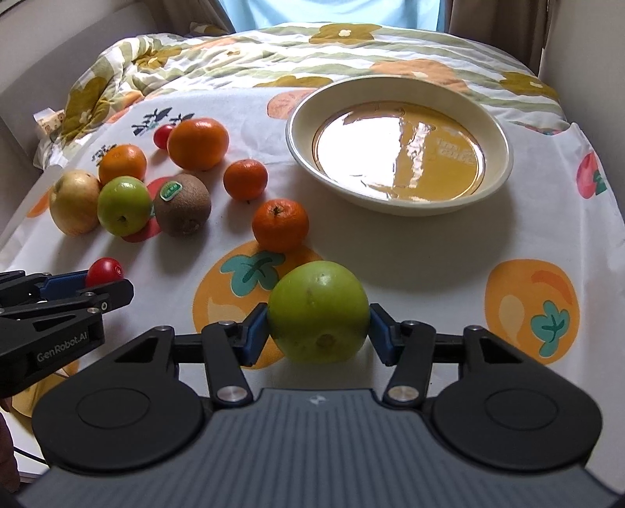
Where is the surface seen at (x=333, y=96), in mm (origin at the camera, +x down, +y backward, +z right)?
(-149, -277, 17)

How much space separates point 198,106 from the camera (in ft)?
1.180

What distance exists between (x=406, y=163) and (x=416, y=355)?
0.195 meters

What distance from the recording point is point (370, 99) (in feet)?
0.953

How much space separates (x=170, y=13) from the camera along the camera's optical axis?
1202mm

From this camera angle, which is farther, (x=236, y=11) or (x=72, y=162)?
(x=236, y=11)

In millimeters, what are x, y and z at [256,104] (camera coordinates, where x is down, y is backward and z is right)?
(-170, -333, -74)

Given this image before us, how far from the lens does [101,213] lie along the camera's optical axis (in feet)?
0.669

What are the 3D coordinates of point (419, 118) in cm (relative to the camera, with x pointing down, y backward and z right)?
(-12.6, -27.1, 10.7)

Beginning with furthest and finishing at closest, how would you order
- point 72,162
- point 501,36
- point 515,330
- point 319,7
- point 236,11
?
point 236,11, point 319,7, point 501,36, point 72,162, point 515,330

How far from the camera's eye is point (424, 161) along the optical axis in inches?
9.24

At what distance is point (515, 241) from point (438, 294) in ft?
0.272

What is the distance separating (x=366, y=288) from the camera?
7.20 inches

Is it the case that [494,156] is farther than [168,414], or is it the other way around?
[494,156]

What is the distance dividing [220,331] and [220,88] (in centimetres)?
92.4

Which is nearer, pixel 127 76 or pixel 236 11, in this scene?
pixel 127 76

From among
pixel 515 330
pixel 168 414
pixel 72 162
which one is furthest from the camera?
pixel 72 162

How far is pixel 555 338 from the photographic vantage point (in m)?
0.141

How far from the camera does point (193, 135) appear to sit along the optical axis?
0.237m

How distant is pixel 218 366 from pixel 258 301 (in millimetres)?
117

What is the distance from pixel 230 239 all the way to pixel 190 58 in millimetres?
1156

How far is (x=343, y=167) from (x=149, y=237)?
0.181 meters

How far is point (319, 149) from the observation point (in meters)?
0.254
